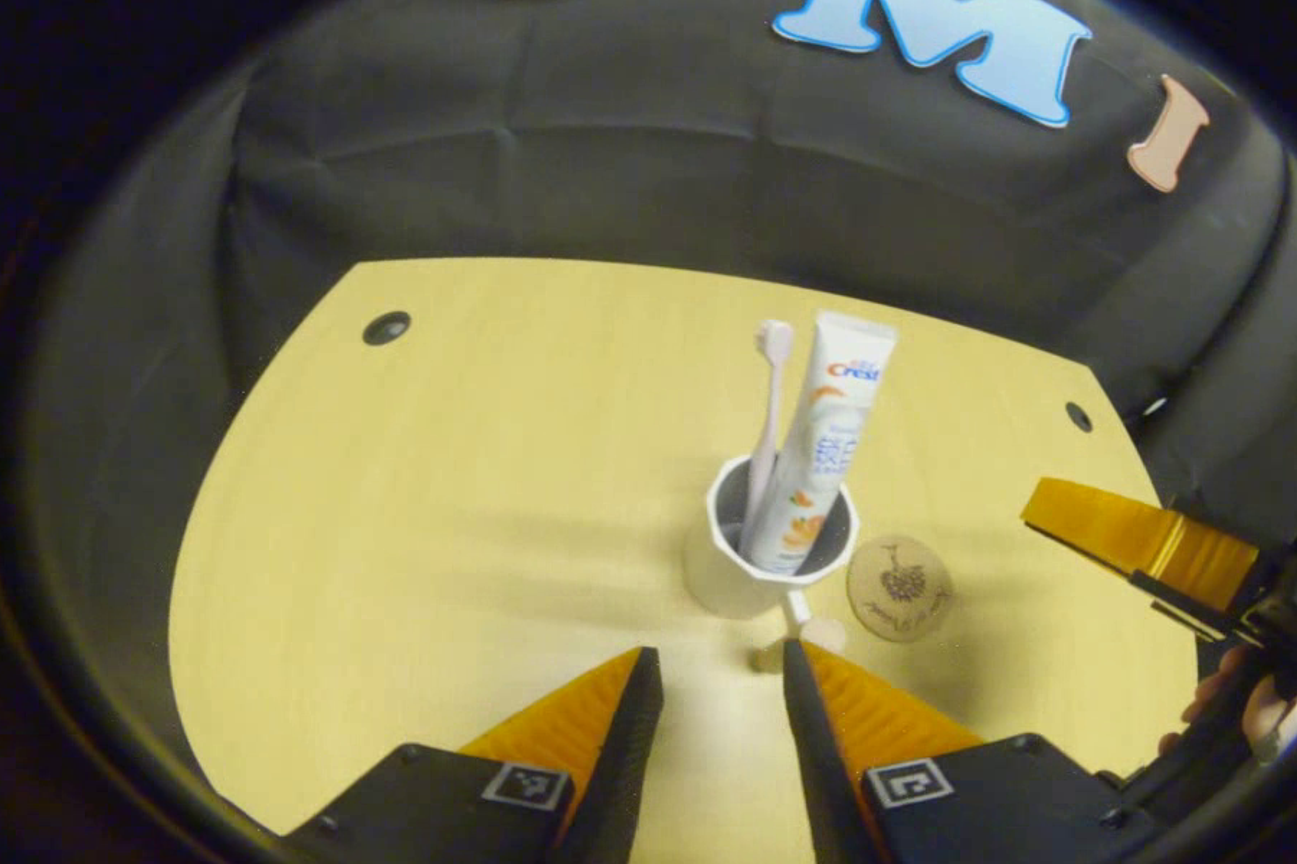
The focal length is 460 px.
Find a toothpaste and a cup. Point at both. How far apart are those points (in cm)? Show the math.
Toothpaste: pixel (857, 343), depth ≈ 17.6 cm
Cup: pixel (736, 588), depth ≈ 22.2 cm
Gap across the image ≈ 13.8 cm
Depth gap = 22.2 − 17.6 = 4.6 cm
Total distance = √(gap across the image² + depth gap²) = √(13.8² + 4.6²) = 14.5 cm
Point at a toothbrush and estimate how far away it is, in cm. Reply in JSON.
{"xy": [773, 333], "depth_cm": 19.8}
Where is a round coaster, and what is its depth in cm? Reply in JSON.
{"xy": [901, 588], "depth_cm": 30.2}
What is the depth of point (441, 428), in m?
0.320
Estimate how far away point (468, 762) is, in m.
0.066
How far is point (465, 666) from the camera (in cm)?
22.1
